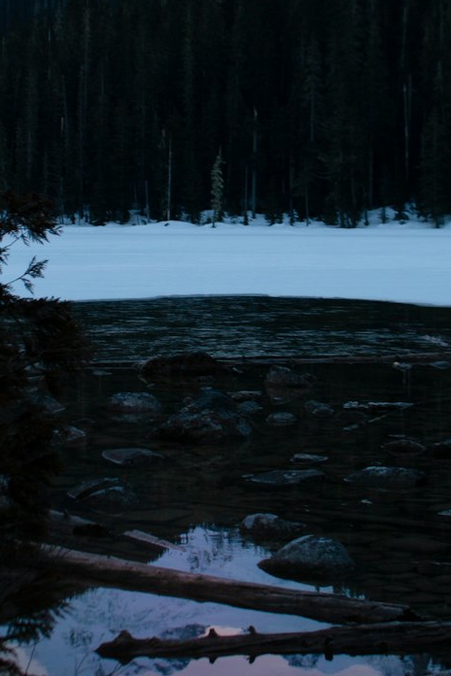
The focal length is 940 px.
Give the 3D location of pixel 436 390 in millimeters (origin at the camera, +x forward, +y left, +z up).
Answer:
(13618, -3009, -728)

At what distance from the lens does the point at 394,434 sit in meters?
11.1

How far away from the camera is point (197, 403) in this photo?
11.5 m

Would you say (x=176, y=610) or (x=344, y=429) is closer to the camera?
(x=176, y=610)

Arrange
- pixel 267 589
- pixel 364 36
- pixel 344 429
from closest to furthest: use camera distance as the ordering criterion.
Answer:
1. pixel 267 589
2. pixel 344 429
3. pixel 364 36

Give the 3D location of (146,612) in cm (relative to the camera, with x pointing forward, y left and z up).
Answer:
(609, 49, -166)

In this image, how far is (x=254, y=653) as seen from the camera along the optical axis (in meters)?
5.43

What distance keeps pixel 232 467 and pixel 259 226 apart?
57193 mm

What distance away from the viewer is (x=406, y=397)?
13.2 m

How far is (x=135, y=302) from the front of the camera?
24.3 m

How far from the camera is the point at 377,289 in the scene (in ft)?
89.5

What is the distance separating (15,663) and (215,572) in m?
2.70

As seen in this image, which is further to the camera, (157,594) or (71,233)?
(71,233)

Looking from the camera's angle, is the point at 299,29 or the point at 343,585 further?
the point at 299,29

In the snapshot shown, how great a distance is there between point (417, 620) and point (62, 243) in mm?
42814

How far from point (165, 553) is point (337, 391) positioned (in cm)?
689

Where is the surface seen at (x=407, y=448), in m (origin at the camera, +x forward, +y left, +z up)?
(10.22, -1.93, -1.14)

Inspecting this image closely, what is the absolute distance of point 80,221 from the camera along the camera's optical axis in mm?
77143

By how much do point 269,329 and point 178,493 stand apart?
11.2 metres

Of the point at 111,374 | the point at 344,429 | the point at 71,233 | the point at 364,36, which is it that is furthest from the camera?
the point at 364,36

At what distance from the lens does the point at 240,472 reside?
9.41m

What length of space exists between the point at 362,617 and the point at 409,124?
68815 millimetres

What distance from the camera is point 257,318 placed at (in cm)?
2158
